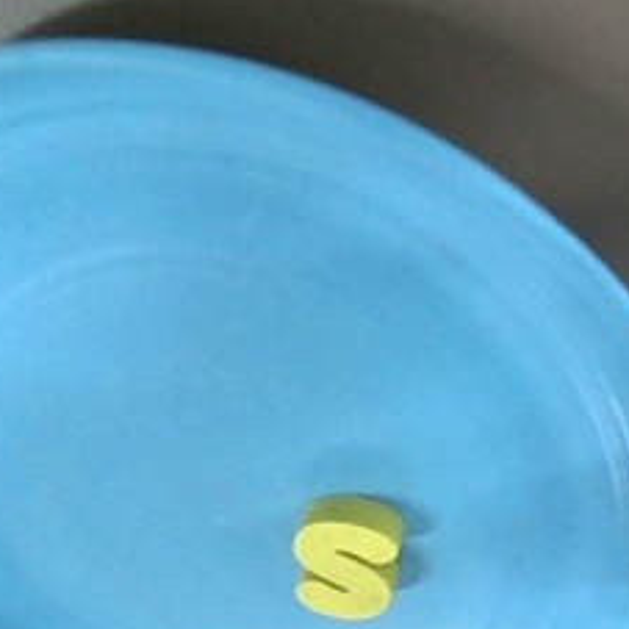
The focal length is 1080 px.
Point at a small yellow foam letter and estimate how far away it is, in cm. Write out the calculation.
Pixel: (353, 533)
Edges: (296, 549), (397, 564)
Apparent size = √((397 − 296)² + (564 − 549)²) = 102 px
True size ≈ 1.9 cm
Distance from the camera = focal length × true size ÷ apparent size = 1080 × 1.9 ÷ 102 = 20.1 cm
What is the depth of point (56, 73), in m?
0.150
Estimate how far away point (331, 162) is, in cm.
16.1
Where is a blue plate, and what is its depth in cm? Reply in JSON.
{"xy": [37, 331], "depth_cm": 19.2}
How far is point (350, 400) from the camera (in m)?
0.190
